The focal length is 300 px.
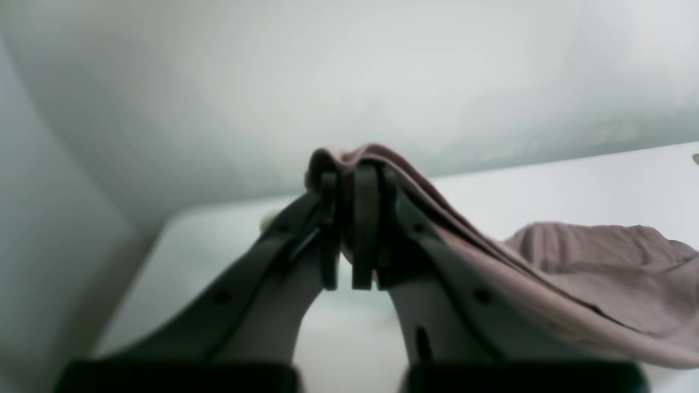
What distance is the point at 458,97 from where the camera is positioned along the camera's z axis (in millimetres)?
581

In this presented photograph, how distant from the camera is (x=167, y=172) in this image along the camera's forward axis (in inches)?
25.28

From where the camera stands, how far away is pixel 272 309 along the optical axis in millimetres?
72

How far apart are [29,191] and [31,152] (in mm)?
71

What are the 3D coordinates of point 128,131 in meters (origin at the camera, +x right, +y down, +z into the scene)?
(-0.451, -0.135, 0.584)

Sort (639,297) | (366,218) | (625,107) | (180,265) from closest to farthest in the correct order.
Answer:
1. (366,218)
2. (639,297)
3. (180,265)
4. (625,107)

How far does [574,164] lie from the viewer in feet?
1.94

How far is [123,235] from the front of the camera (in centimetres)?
64.4

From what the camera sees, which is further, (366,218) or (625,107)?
(625,107)

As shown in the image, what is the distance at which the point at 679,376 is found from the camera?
297 millimetres

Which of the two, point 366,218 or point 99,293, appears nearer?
point 366,218

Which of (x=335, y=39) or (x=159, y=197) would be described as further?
(x=159, y=197)

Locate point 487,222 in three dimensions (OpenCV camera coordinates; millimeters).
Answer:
(221, 38, 495)

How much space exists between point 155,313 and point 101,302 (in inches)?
10.22

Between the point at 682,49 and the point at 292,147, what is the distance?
0.78 m

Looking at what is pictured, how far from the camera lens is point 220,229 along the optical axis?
531mm

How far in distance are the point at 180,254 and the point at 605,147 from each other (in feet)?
2.94

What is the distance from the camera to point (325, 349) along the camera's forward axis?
0.36 meters

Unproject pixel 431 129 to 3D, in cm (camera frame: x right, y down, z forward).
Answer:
(15.7, -14.5, 61.5)

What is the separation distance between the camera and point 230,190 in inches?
26.62

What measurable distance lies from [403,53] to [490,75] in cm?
17.2

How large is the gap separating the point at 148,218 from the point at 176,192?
11.2cm

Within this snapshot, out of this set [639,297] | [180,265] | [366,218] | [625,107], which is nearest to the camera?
[366,218]
